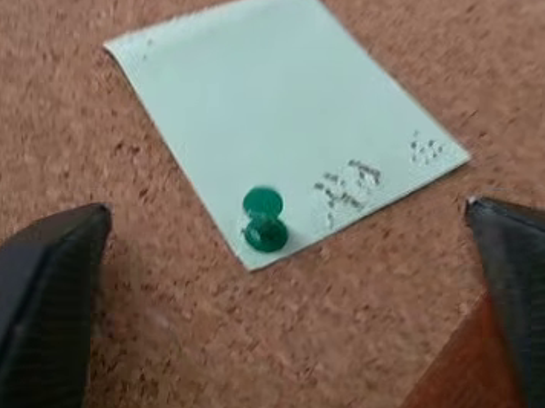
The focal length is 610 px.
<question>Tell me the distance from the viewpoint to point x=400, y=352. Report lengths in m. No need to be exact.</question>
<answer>About 0.10 meters.</answer>
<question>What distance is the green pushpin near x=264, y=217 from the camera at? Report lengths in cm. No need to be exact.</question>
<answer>About 10 centimeters from the camera.</answer>
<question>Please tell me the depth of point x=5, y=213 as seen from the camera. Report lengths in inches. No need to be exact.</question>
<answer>Maybe 4 inches.</answer>
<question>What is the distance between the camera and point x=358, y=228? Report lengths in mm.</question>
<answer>Its depth is about 114 millimeters.</answer>
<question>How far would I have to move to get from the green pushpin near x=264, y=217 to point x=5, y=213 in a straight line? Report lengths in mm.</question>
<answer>Around 51 millimeters, point to point.</answer>
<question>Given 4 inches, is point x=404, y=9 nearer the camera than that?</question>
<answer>no</answer>
